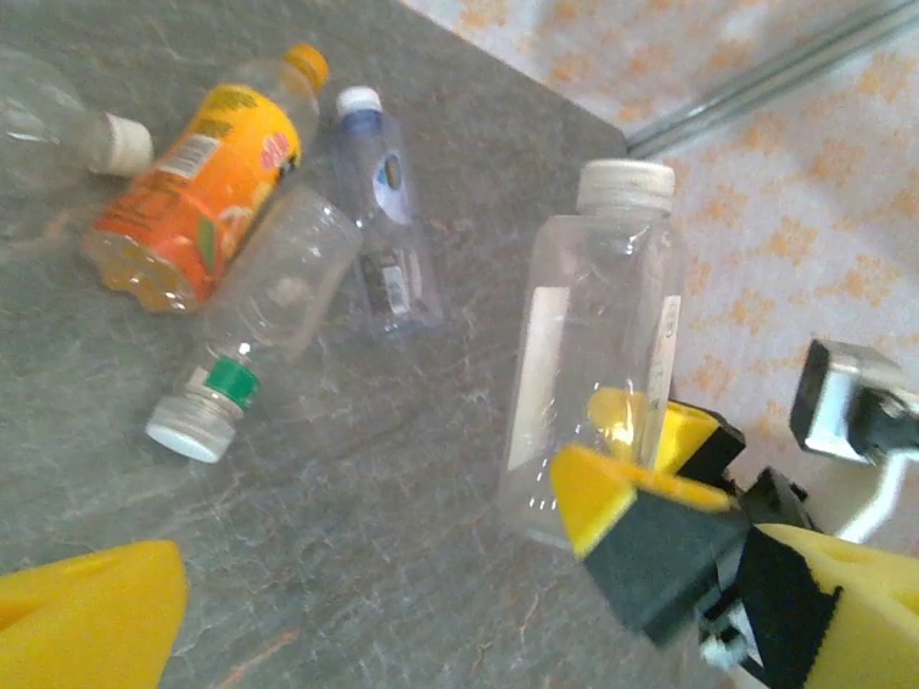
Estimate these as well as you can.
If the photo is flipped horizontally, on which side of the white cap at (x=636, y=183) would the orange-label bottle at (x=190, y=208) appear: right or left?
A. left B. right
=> B
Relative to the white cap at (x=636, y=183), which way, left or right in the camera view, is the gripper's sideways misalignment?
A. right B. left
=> B
